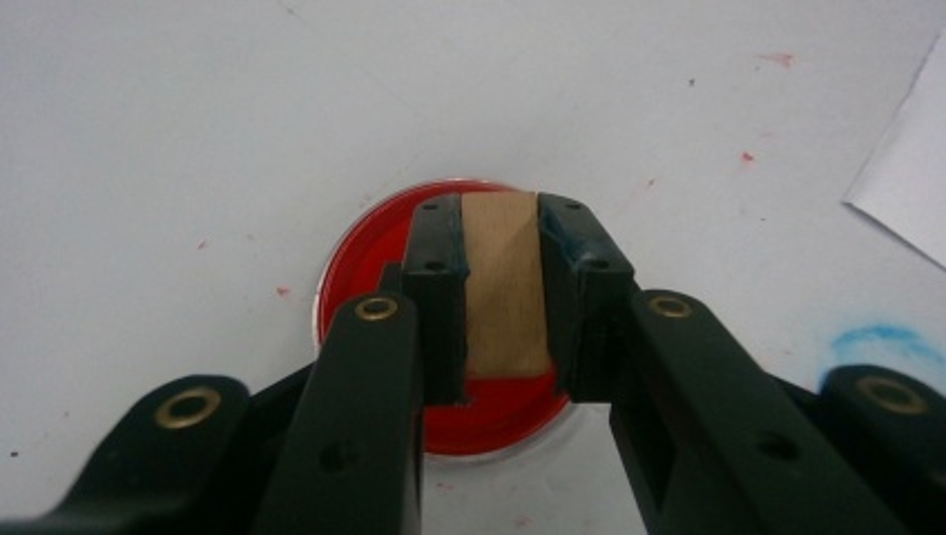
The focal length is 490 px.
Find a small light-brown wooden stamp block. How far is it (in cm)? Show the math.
Pixel: (503, 277)
Endpoints: (504, 191), (510, 378)
Apparent size = √((510 − 504)² + (378 − 191)²) = 187 px
Real size ≈ 3.9 cm
Distance = focal length × real size ÷ apparent size = 490 × 3.9 ÷ 187 = 10.2 cm
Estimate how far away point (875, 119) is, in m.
0.162
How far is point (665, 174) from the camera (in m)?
0.158
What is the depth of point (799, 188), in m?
0.155
